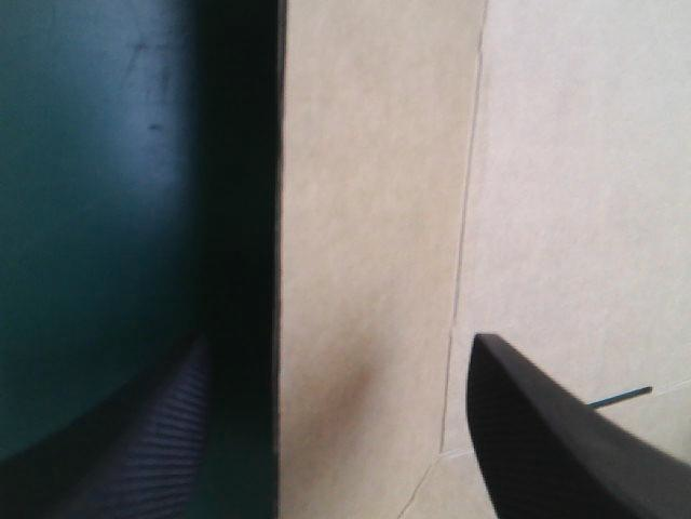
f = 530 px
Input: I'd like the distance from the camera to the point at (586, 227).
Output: ~211 mm
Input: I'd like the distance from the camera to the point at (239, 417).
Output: ~162 mm
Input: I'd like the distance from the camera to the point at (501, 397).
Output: ~99 mm
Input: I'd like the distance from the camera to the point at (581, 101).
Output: ~196 mm
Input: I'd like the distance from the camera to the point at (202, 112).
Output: ~141 mm
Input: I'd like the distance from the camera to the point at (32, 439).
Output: ~139 mm
